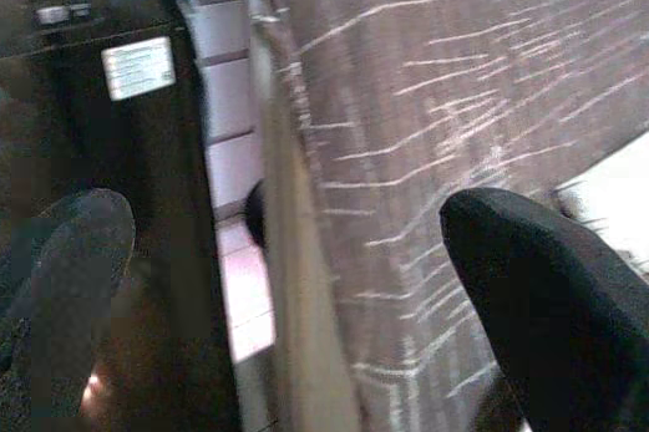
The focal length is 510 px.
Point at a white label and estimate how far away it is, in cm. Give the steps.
Pixel: (138, 67)
Endpoints: (106, 76), (172, 61)
Size in the image = sqrt((172 - 106)**2 + (76 - 61)**2) = 68 px
Real size ~ 6.6 cm
Depth = focal length * real size / size in the image = 510 * 6.6 / 68 = 49.5 cm
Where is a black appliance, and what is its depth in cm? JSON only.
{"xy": [8, 95], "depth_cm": 40.8}
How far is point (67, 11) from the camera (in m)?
0.42
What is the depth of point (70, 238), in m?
0.08
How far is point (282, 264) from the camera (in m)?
0.54
